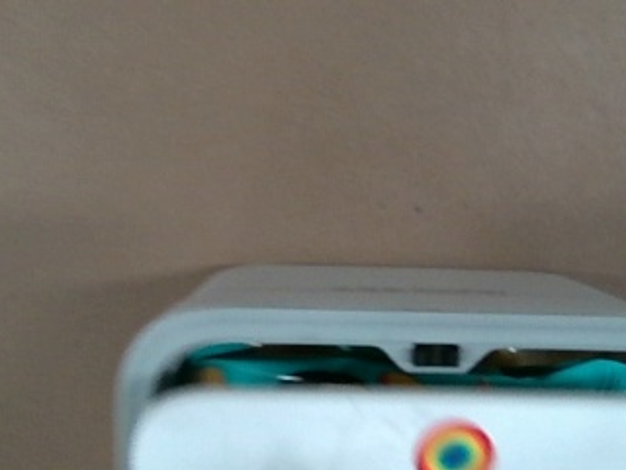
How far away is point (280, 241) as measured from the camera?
28.7 centimetres

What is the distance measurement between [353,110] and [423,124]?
0.026 m

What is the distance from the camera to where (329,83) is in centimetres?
28.1

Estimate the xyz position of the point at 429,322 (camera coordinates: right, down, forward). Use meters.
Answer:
(0.025, 0.019, 0.163)

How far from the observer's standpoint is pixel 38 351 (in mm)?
292

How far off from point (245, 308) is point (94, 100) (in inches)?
5.76

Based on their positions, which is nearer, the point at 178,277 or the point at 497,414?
the point at 497,414

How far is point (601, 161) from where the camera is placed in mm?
283

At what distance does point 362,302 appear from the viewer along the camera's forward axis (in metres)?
0.186

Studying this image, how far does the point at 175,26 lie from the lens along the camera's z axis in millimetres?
279

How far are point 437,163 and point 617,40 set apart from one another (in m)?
0.079

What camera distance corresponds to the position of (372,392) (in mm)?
160

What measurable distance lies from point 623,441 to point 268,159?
0.167m

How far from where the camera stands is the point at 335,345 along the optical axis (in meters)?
0.170

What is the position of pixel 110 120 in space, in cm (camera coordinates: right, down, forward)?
(-7.4, -4.2, 28.3)

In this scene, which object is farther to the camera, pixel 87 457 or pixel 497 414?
pixel 87 457

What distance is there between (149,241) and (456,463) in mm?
165

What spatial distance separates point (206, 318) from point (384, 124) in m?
0.140

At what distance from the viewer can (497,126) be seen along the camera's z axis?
282 mm

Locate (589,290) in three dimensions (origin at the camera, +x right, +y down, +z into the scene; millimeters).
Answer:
(91, 18, 245)
